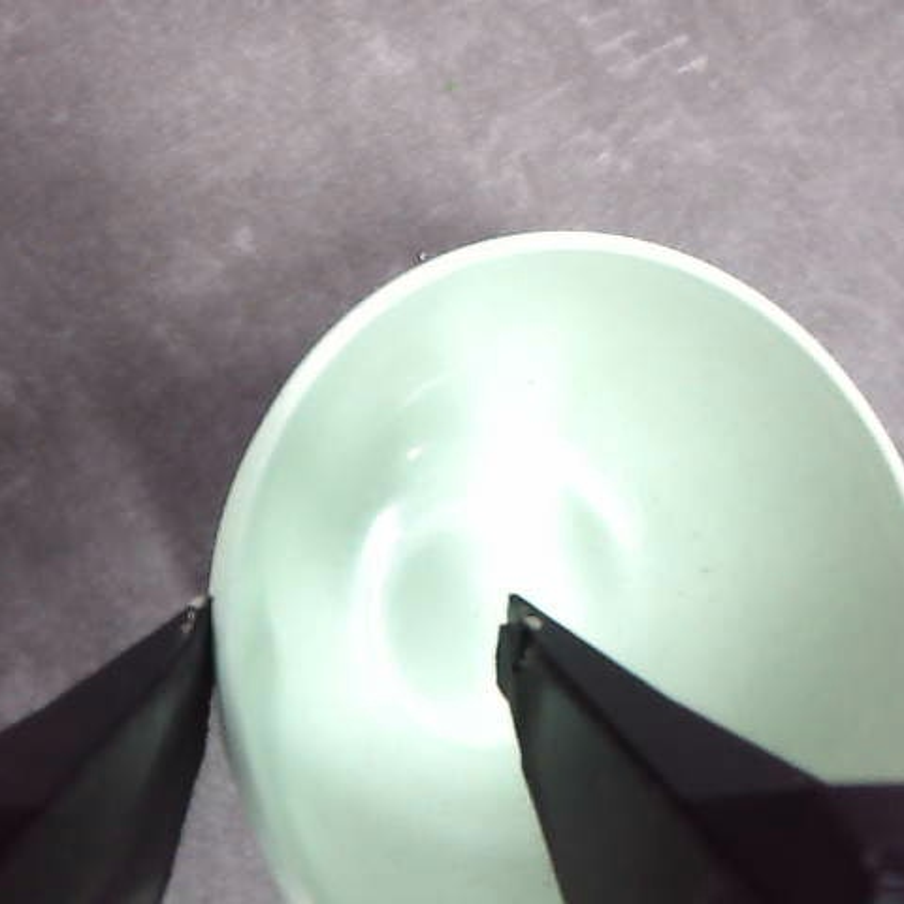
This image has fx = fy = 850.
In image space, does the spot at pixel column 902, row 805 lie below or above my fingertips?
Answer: below
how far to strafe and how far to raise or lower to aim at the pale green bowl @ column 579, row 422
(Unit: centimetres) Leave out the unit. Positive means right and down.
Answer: 5.3, -0.6
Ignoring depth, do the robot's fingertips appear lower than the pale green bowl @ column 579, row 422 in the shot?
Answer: yes
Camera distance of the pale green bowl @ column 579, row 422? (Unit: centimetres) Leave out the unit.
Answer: 20.8
